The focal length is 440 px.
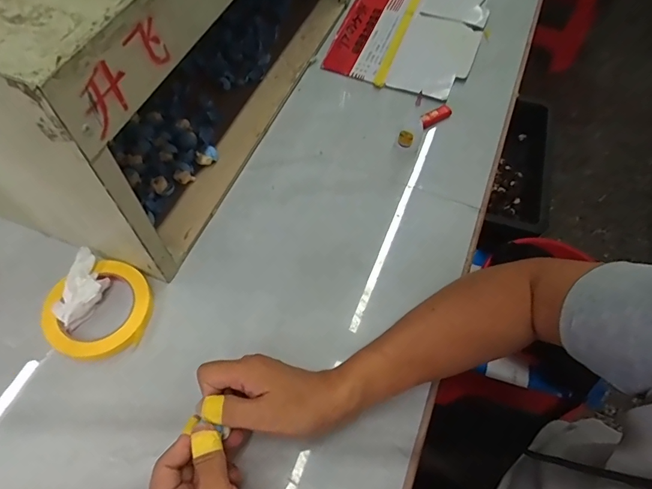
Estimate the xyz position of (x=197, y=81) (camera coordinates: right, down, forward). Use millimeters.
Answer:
(-187, -235, 639)

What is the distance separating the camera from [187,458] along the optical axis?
36.9 cm

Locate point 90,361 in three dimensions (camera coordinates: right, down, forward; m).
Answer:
(-0.241, 0.120, 0.452)

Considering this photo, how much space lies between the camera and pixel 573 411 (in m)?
0.706

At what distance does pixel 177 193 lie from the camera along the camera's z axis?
549 mm

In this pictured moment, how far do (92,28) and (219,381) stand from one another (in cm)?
28.6

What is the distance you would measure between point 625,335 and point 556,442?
240 mm

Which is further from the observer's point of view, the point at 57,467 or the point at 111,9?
the point at 57,467

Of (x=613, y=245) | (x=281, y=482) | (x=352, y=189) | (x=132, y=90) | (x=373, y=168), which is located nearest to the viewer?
(x=132, y=90)

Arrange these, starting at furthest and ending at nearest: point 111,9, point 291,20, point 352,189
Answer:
1. point 291,20
2. point 352,189
3. point 111,9

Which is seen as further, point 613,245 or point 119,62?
point 613,245

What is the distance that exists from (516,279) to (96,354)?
0.434m

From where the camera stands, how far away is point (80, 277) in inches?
19.05

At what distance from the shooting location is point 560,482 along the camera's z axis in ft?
1.190

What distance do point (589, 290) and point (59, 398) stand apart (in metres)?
0.501

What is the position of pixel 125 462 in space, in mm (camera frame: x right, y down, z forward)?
(-190, 207, 418)

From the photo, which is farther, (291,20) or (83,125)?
(291,20)

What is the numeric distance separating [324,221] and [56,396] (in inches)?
13.46

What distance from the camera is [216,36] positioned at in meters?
0.683

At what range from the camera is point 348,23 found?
0.723 metres

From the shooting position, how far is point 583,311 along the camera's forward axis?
1.159 feet

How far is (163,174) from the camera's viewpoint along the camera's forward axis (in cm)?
56.2

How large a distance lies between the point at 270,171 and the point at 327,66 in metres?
0.219
